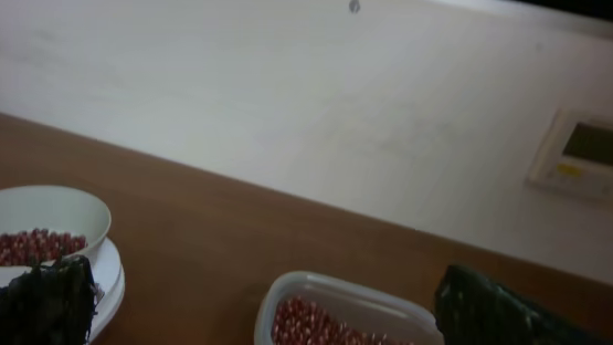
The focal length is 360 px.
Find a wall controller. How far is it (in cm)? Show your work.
Location: (579, 167)
Edge pixels: (576, 195), (595, 117)
Size in pixels = sqrt((595 - 576)^2 + (195 - 117)^2) = 80 px
True size ≈ 12.4 cm
Distance = focal length * true size / size in pixels = 360 * 12.4 / 80 = 55.8 cm
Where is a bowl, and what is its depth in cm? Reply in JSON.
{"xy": [59, 208], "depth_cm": 34.9}
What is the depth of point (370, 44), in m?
0.565
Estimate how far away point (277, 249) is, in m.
0.490
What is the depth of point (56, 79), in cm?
67.2
